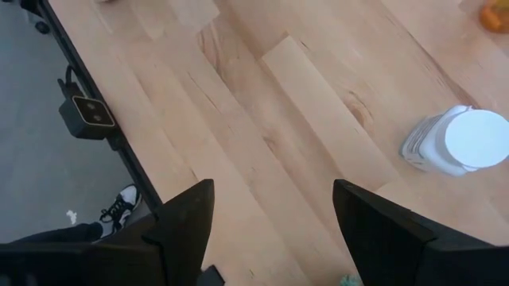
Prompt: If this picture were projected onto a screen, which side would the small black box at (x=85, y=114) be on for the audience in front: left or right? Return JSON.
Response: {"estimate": "left"}

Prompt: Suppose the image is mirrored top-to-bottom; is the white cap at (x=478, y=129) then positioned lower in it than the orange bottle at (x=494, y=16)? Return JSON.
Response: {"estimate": "no"}

